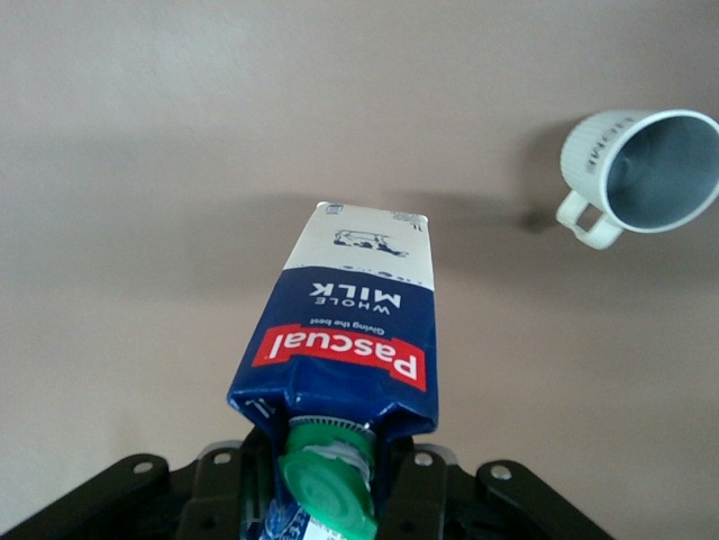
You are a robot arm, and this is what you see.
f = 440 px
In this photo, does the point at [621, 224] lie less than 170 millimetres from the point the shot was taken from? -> No.
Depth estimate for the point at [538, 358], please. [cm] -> 46.9 centimetres.
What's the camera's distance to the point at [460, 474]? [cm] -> 11.8 centimetres.
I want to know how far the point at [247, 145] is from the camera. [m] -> 0.408 metres.
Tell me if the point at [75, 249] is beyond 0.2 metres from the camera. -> Yes.
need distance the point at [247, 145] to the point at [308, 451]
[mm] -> 344 millimetres.
